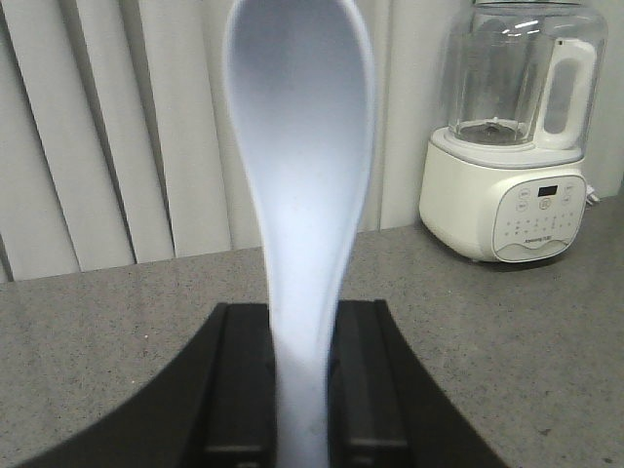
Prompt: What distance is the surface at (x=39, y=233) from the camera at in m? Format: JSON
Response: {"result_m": 0.707}

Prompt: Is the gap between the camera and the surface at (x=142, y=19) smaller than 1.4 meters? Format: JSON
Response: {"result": true}

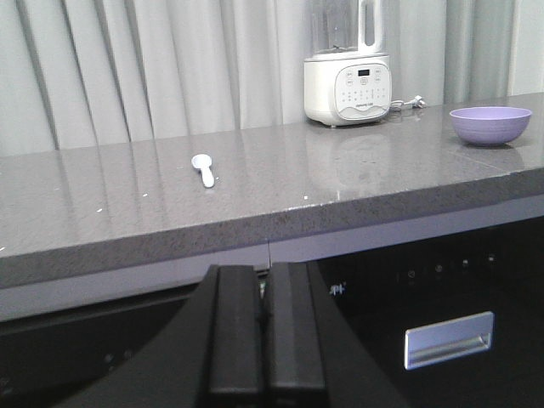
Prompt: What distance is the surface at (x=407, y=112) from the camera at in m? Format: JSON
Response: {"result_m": 1.185}

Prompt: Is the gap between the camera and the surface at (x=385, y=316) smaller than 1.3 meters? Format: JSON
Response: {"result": true}

